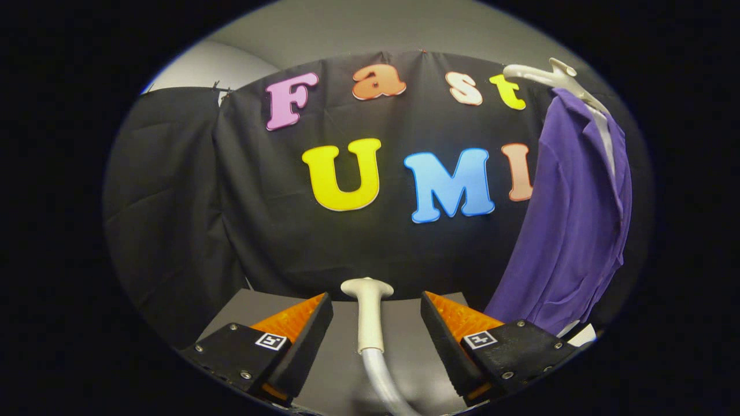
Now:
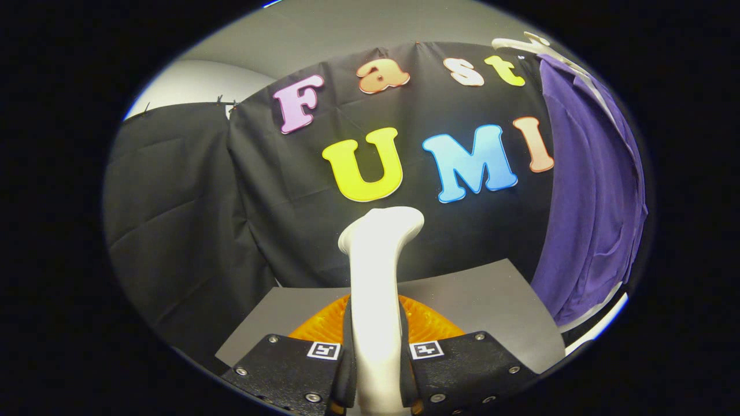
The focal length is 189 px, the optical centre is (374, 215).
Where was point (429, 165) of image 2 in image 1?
[407, 182]
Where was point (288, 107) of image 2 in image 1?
[278, 103]
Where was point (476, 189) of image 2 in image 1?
[451, 213]
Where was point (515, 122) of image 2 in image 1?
[504, 148]
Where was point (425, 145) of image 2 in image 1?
[407, 162]
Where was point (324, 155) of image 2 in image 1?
[303, 158]
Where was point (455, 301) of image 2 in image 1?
[399, 328]
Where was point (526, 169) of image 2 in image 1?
[505, 197]
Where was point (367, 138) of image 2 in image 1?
[350, 147]
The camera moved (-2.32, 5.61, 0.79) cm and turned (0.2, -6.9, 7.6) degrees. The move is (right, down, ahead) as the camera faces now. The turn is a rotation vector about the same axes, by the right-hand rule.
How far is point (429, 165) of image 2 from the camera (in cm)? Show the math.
Match in image 1: (407, 182)
Lens distortion: too large to triangulate
Depth ≈ 69.9 cm
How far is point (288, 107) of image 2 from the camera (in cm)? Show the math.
Match in image 1: (278, 103)
Lens distortion: too large to triangulate
Depth ≈ 66.4 cm
